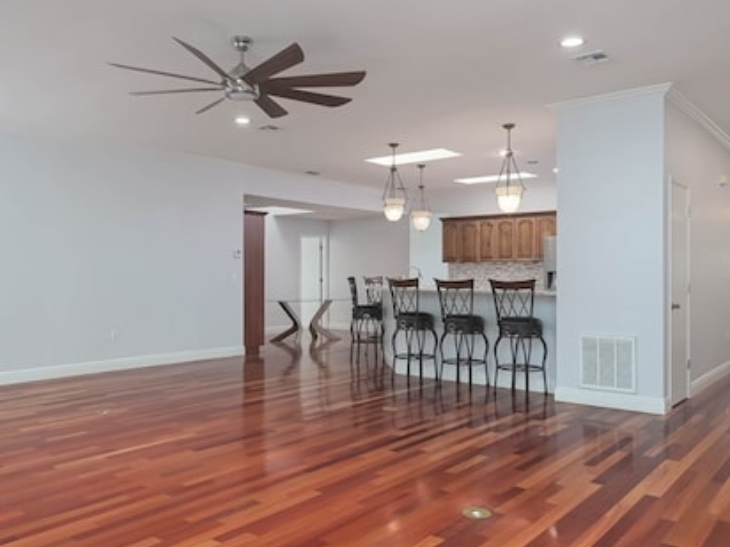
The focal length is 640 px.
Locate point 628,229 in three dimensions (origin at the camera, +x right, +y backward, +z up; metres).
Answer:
(2.16, -5.33, 0.37)

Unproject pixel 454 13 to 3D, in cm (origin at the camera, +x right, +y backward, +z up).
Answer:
(50, -360, 147)

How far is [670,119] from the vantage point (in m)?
5.35

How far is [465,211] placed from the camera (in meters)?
11.7

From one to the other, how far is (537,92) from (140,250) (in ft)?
16.2

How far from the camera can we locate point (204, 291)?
835 centimetres

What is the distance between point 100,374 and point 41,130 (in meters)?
2.69

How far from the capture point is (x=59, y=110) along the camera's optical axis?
5.74 m

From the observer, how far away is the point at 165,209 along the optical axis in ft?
26.0

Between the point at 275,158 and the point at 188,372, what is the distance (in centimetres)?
292

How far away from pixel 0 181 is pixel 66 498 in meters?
4.38

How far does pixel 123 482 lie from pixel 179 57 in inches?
106

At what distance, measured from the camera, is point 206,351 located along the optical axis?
8.34 metres

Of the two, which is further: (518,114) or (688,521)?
(518,114)

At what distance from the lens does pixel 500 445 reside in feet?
14.1

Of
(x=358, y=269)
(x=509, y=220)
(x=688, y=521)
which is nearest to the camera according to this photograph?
(x=688, y=521)

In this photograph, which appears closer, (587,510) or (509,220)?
(587,510)

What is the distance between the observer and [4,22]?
3693 millimetres

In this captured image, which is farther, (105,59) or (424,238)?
(424,238)

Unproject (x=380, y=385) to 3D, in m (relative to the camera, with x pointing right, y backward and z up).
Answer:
(0.15, -6.57, -1.13)

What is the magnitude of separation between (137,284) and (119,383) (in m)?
1.46

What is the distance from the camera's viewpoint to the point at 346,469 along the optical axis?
378 centimetres

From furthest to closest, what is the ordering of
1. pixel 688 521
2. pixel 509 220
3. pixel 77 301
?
1. pixel 509 220
2. pixel 77 301
3. pixel 688 521
